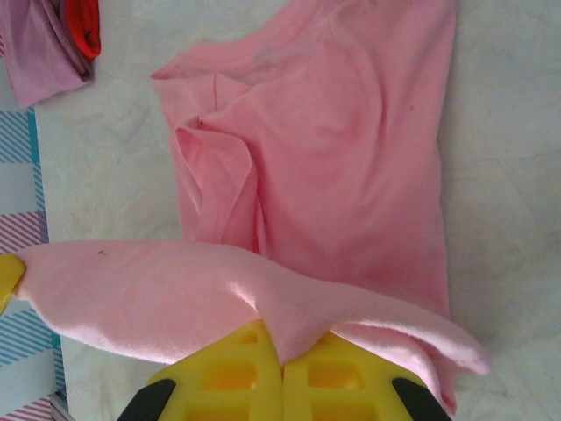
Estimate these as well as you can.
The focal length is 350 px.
what depth is the spot at pixel (532, 389) at
In m, please. Digits only.
0.165
Report the depth value at the spot at pixel (410, 350). In m, please. Digits only.
0.161
camera to the spot at pixel (492, 361) distance pls
In m, please. Digits only.
0.174
Which is closer to the camera if you compare the spot at pixel (69, 81) and the spot at pixel (329, 72)?
spot at pixel (329, 72)
From the camera, how far is the spot at pixel (550, 154) (m)? Digits only.
0.151
What's the range from the camera to the spot at pixel (131, 187) (m)? Digits only.
0.378
